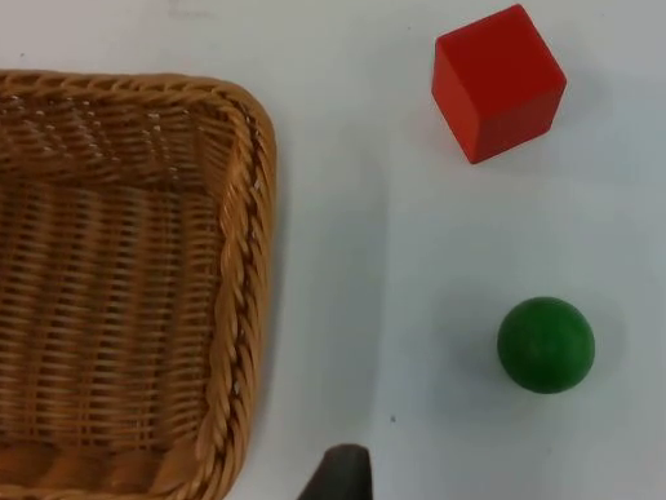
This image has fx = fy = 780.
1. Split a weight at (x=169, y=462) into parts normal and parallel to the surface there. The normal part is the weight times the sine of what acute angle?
about 29°
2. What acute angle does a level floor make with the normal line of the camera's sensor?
about 67°
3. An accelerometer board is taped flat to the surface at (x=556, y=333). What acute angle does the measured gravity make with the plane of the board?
about 85°
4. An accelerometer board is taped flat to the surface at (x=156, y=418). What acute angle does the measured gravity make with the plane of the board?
about 89°
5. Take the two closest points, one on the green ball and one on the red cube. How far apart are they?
about 8.5 cm
